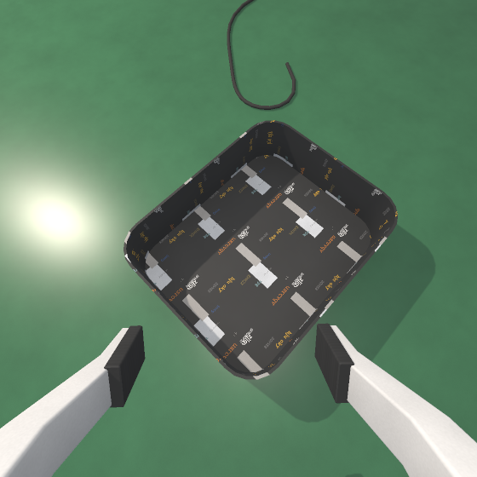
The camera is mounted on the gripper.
TCP vertical move in camera frame for the surface at (221, 402): down
claw alignment to the bin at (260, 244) (centimeters): right 3.5; up 0.4
the bin depth along approach from fingertips (centimeters): 19.1
nearest to gripper (the surface at (186, 474) | the surface at (391, 119)): surface at (186, 474)
